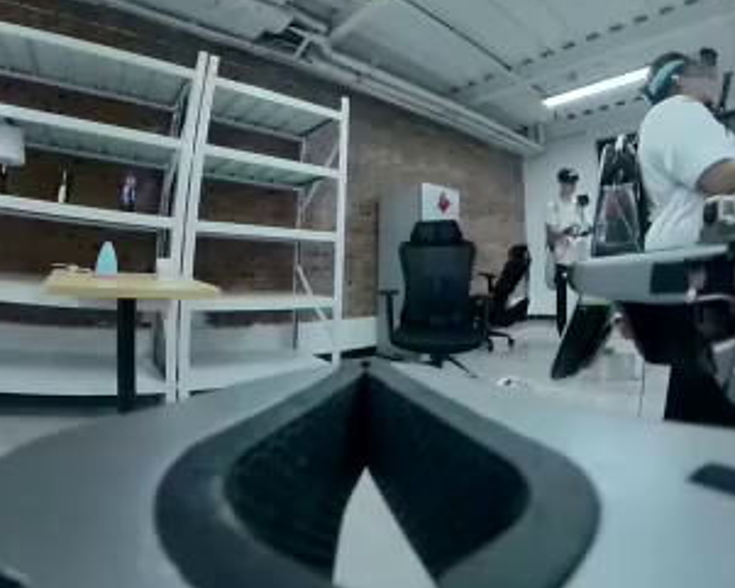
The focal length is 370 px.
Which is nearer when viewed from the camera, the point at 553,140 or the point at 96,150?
the point at 96,150

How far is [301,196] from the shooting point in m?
2.827

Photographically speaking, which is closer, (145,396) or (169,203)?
(145,396)

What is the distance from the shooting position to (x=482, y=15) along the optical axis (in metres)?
2.366

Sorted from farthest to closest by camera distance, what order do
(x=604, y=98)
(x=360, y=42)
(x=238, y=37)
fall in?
1. (x=604, y=98)
2. (x=360, y=42)
3. (x=238, y=37)

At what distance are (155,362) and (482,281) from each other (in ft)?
11.374

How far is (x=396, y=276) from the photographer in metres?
3.189

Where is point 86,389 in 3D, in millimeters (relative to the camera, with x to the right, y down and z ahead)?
(-1356, 545, 1626)

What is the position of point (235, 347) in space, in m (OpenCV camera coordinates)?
(-0.934, 0.409, 2.650)

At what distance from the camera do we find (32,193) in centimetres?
173.2

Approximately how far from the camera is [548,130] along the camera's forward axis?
4.766 metres

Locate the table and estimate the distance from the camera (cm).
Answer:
(133, 286), 115.2 cm

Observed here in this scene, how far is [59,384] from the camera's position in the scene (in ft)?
5.035

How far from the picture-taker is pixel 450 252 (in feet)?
7.874

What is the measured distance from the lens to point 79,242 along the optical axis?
195.1cm

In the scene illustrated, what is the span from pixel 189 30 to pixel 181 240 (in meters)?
1.641

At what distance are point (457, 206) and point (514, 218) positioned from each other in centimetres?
221.7

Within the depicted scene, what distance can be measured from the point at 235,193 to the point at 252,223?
0.255 meters
